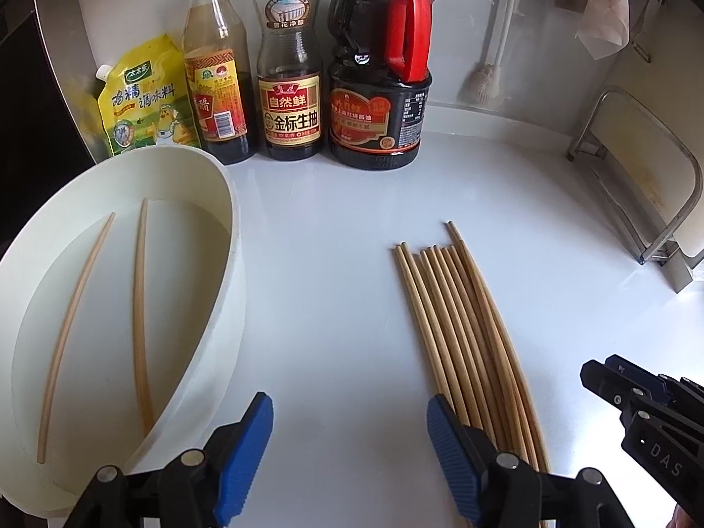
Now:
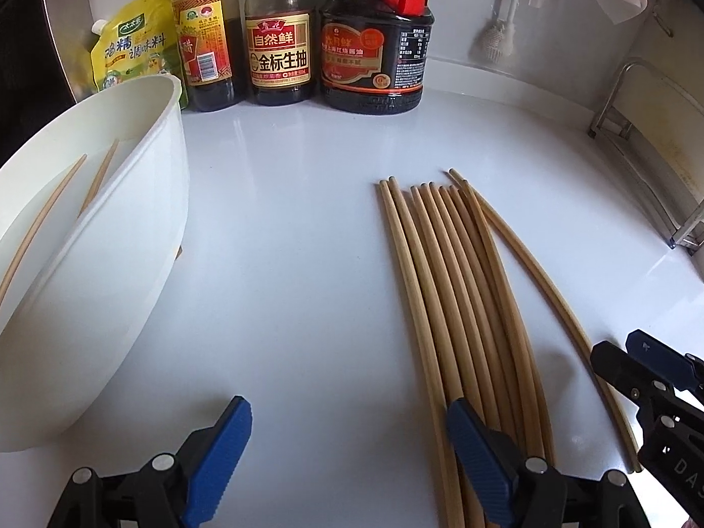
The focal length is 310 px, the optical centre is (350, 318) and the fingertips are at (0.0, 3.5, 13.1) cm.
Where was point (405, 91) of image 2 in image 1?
[406, 148]
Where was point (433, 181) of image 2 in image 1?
[437, 244]
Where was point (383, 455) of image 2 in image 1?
[395, 453]
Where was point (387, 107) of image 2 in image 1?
[392, 164]
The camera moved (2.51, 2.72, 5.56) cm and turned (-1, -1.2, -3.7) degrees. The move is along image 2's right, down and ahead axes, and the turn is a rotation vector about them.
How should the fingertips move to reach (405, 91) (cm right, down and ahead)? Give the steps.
Same point in image 1: (406, 148)
Lens distortion: too large to triangulate
Depth by eye ≈ 21.8 cm
Right of the camera ≈ 4.9 cm
Down from the camera ≈ -20.2 cm
Offset = (right, down, depth) - fingertips = (4.9, -20.2, 21.8) - (0.0, 3.5, 13.1) = (4.9, -23.7, 8.7) cm
Between the fingers? no
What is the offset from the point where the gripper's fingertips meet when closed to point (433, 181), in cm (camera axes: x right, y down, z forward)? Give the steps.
Same point in image 1: (437, 244)
Lens distortion: too large to triangulate
Depth by eye ≈ 19.3 cm
Right of the camera ≈ 5.7 cm
Down from the camera ≈ -9.4 cm
Offset = (right, down, depth) - fingertips = (5.7, -9.4, 19.3) - (0.0, 3.5, 13.1) = (5.7, -12.9, 6.2) cm
Between the fingers? no
